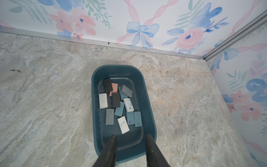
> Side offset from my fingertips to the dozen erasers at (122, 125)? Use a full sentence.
Centering the tool tip on the dozen erasers at (122, 125) calls for a sideways translation of 2.7 centimetres left.
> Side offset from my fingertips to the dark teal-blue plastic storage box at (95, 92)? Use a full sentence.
Centering the tool tip on the dark teal-blue plastic storage box at (95, 92) calls for a sideways translation of 10.4 centimetres left.
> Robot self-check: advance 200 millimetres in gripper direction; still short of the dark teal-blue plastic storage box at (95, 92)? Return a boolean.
false
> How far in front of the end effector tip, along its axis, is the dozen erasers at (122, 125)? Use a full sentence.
Along the gripper's pointing direction, the dozen erasers at (122, 125) lies ahead of the fingertips by 14.4 centimetres.
